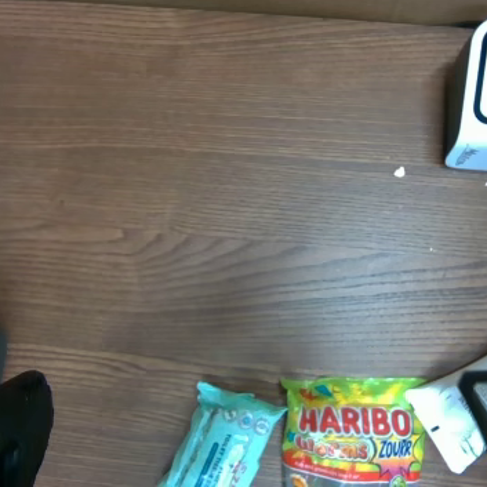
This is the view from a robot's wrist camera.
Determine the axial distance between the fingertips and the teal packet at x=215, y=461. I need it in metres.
0.193

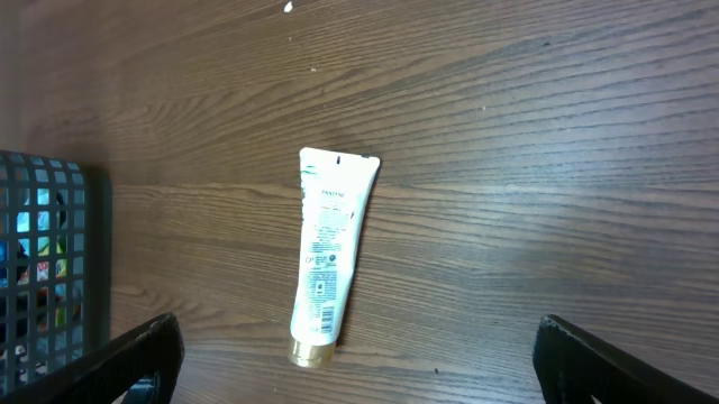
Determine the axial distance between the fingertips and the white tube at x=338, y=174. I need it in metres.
0.260

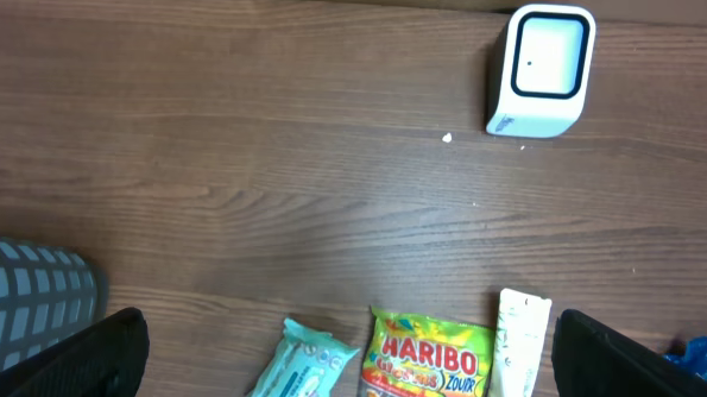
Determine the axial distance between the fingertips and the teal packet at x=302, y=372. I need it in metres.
0.200

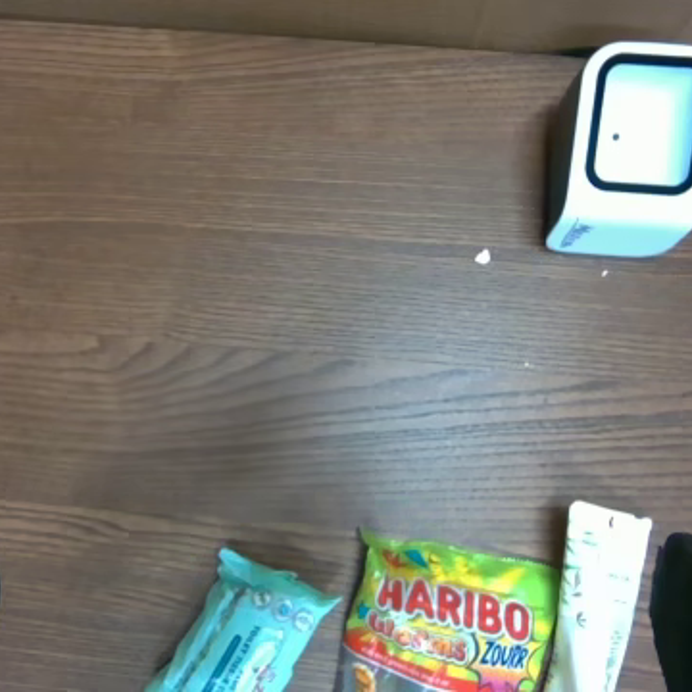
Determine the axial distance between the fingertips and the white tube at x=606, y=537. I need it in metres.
0.234

